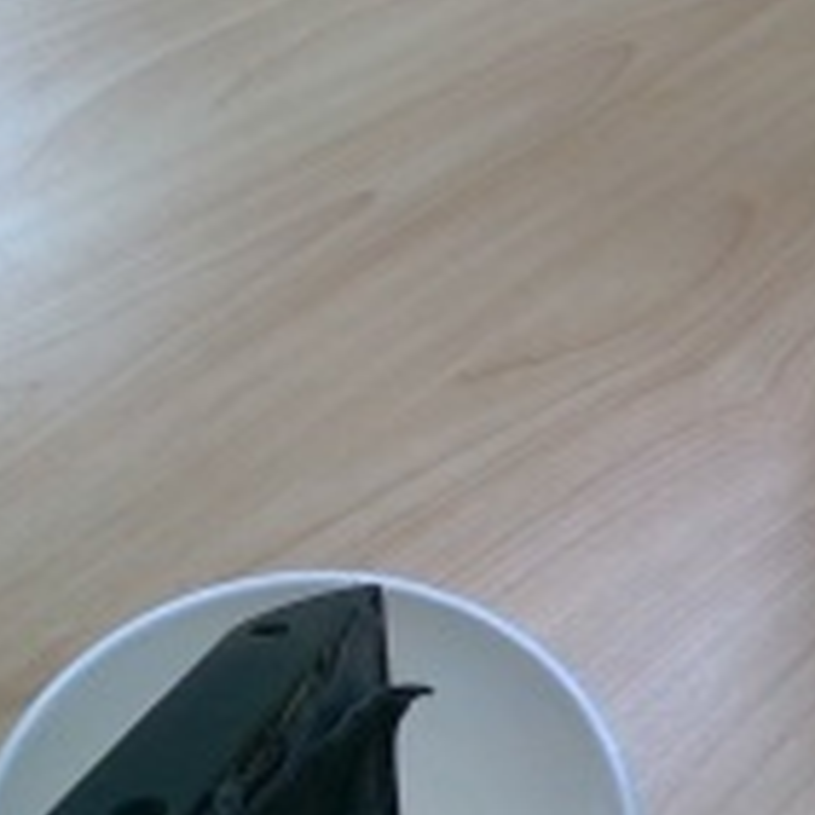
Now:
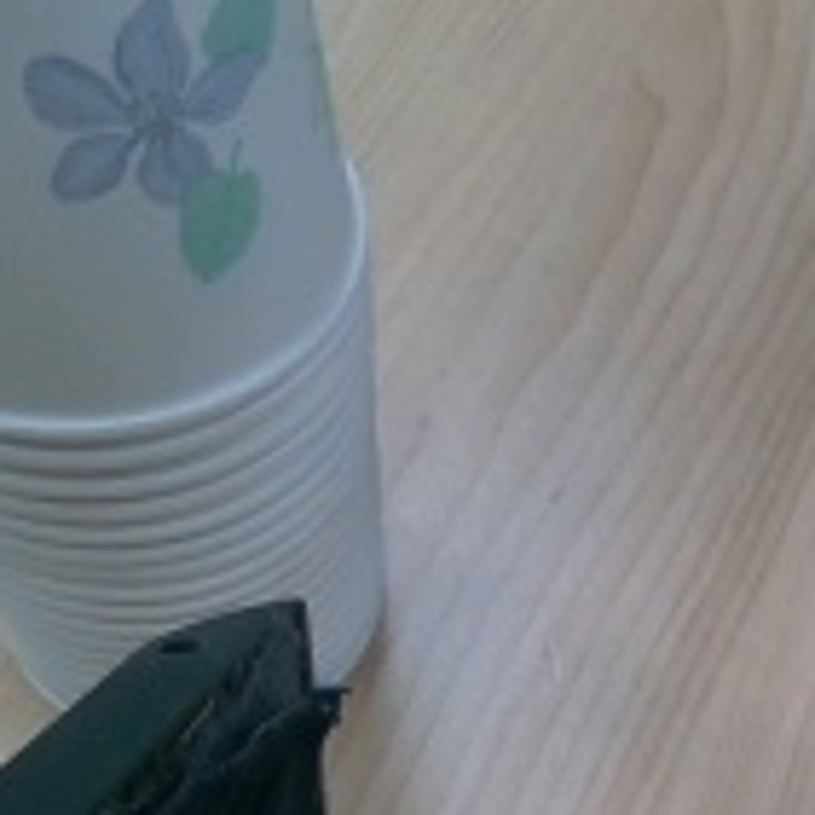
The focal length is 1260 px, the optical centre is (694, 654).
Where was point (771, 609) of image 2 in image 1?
out of view
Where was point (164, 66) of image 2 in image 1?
out of view
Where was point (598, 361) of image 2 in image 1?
out of view
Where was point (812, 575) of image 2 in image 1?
out of view
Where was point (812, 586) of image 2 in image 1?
out of view
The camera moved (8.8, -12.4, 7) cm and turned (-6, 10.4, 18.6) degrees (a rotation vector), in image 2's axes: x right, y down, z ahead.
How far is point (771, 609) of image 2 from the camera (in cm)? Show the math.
Same point in image 1: out of view, so can't triangulate
Depth ≈ 27.3 cm
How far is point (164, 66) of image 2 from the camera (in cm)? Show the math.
Same point in image 1: out of view, so can't triangulate
Depth ≈ 12.5 cm
